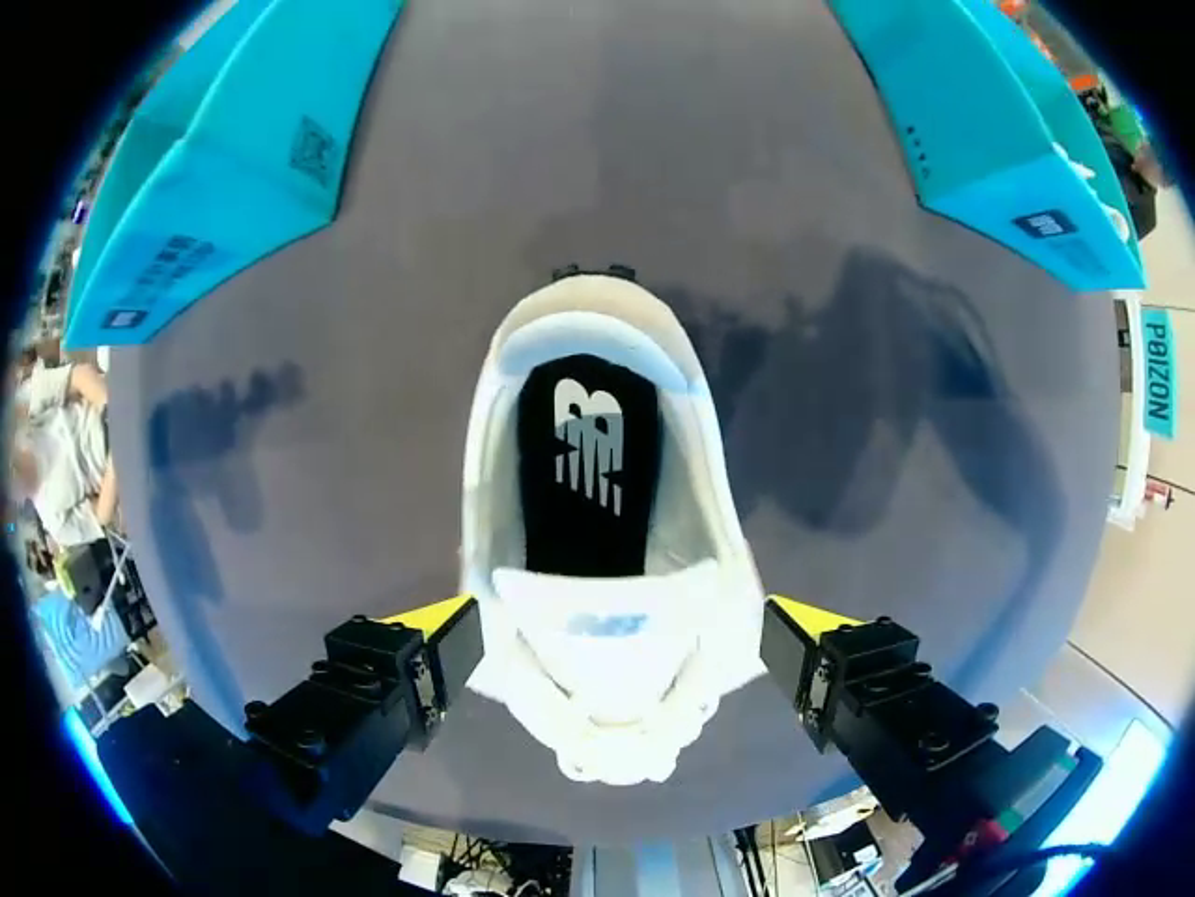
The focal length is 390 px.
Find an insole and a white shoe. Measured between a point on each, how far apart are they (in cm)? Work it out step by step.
Insole: pixel (587, 412), depth ≈ 16.0 cm
White shoe: pixel (617, 447), depth ≈ 16.3 cm
Gap in the image plane ≈ 1.9 cm
Depth gap = 16.3 - 16.0 = 0.3 cm
Total distance = √(gap in the image plane² + depth gap²) = √(1.9² + 0.3²) = 1.9 cm
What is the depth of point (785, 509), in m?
0.219
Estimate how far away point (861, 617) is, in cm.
24.1
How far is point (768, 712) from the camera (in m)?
0.254
